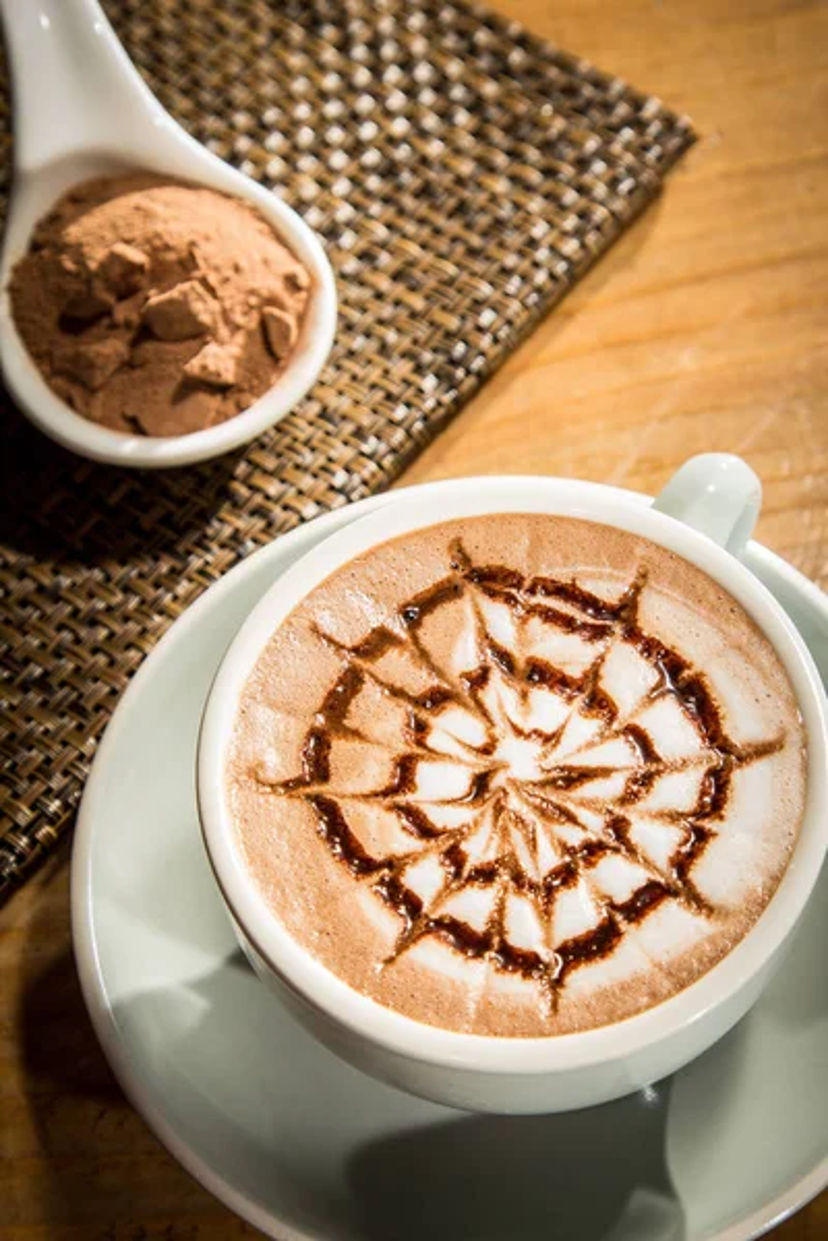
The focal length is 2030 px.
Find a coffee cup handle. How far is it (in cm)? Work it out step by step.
Position in the image: (715, 499)
Opposite edges: (673, 476), (754, 520)
Size in pixels = √((754 - 673)² + (520 - 476)²) = 92 px
Physical size ≈ 1.4 cm
Distance from the camera = focal length × physical size / size in pixels = 2030 × 1.4 / 92 = 30.9 cm
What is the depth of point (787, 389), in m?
0.38
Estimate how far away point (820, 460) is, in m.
0.37
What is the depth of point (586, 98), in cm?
40.7
